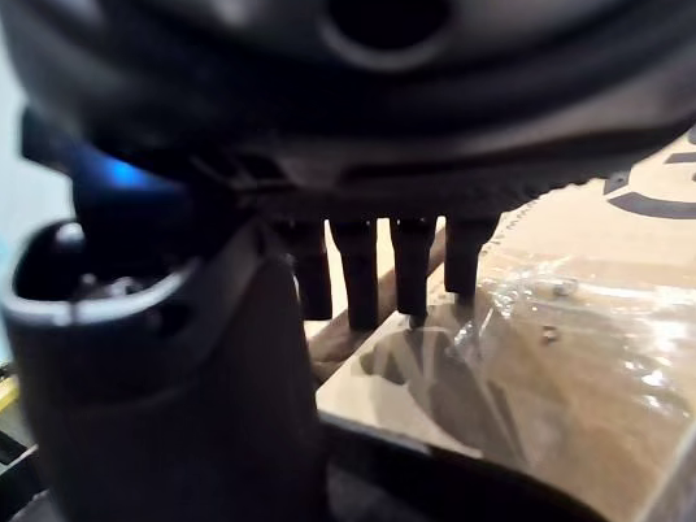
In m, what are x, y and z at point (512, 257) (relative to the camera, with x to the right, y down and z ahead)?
(0.068, -0.001, 0.164)

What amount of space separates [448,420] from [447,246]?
0.186ft

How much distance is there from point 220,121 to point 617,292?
0.135 meters

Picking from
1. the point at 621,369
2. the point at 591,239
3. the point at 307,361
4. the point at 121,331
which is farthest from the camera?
the point at 591,239

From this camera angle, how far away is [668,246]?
137mm

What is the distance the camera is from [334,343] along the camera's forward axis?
0.155 metres

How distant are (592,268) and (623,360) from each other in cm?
4.3

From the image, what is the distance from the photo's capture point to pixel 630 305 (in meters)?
0.124

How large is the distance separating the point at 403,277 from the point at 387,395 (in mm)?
40

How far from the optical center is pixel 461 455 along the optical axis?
98 mm

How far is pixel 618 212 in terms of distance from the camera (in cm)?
16.2

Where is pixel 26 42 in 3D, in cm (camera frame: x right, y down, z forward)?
(-4.0, -2.7, 4.9)

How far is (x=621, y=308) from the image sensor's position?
0.124m

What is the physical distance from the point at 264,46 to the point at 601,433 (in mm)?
110

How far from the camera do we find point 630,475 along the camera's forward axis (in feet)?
0.279

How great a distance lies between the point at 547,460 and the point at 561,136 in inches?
3.04

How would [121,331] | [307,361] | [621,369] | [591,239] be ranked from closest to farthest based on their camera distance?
[121,331], [307,361], [621,369], [591,239]

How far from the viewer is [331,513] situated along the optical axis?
0.089 m

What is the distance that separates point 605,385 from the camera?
10.6cm

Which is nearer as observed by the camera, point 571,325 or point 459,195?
point 459,195

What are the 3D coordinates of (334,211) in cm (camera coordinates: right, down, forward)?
(-0.2, -0.8, 6.1)

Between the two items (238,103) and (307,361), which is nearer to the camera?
(238,103)
